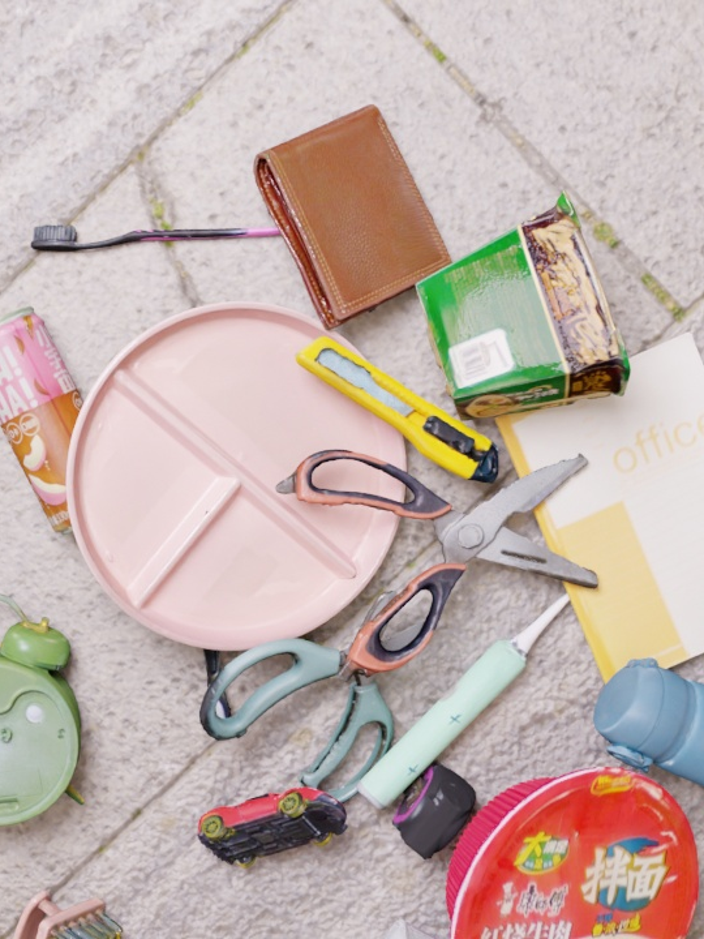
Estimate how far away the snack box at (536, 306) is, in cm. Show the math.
Opposite edges: (548, 209), (617, 395)
Actual size across the view ≈ 12.4 cm
Size in the image = √((617 - 548)² + (395 - 209)²) = 198 px
Focal length ≈ 1200 px
Distance = focal length × actual size / size in the image = 1200 × 12.4 / 198 = 75.2 cm
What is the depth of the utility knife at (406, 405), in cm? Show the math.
Opposite edges: (303, 349), (497, 476)
Actual size across the view ≈ 15.0 cm
Size in the image = √((497 - 303)² + (476 - 349)²) = 232 px
Distance = focal length × actual size / size in the image = 1200 × 15.0 / 232 = 77.6 cm
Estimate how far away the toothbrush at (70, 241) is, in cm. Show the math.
Opposite edges: (32, 237), (278, 237)
Actual size across the view ≈ 16.7 cm
Size in the image = 278 - 32 = 246 px
Distance = focal length × actual size / size in the image = 1200 × 16.7 / 246 = 81.5 cm
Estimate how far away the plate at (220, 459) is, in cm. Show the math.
Opposite edges: (231, 302), (231, 652)
Actual size across the view ≈ 23.1 cm
Size in the image = 652 - 302 = 350 px
Distance = focal length × actual size / size in the image = 1200 × 23.1 / 350 = 79.2 cm
